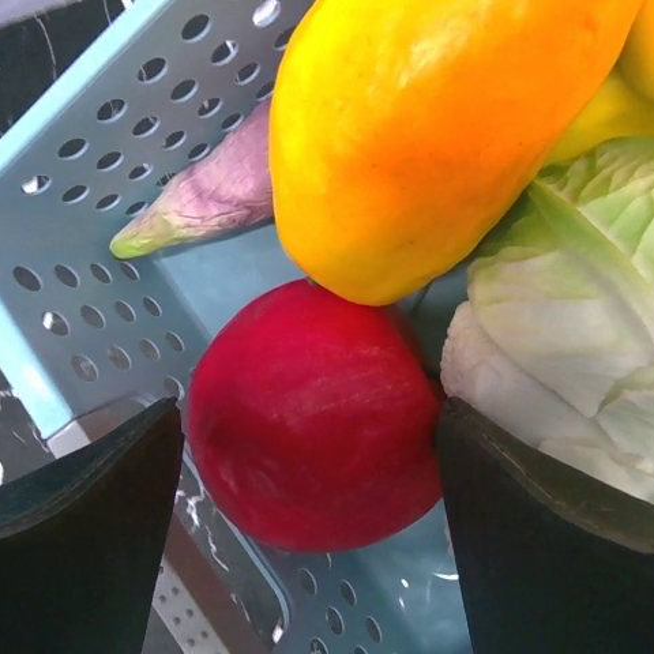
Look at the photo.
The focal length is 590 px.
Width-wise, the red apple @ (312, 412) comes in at 60 mm.
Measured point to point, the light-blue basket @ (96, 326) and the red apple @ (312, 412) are 73 mm apart.
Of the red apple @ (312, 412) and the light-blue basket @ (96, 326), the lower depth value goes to the red apple.
